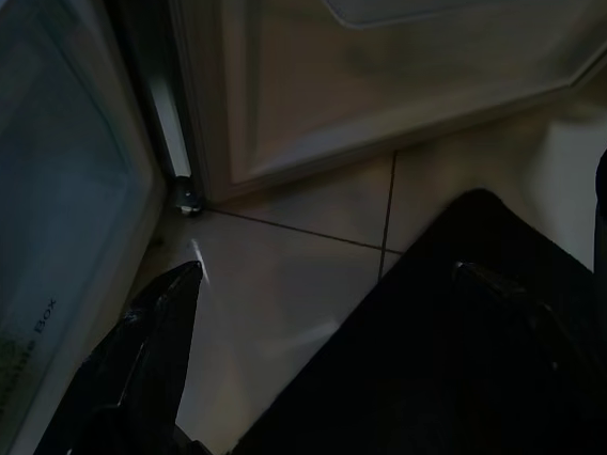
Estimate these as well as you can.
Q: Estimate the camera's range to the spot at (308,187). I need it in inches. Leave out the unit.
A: 21.6
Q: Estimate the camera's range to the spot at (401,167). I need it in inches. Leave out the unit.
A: 22.8
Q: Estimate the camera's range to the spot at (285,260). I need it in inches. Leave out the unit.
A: 19.8
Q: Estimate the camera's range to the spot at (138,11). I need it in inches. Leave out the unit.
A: 10.9
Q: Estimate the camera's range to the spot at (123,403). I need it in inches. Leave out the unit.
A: 2.5
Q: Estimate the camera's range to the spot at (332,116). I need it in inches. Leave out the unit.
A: 17.2
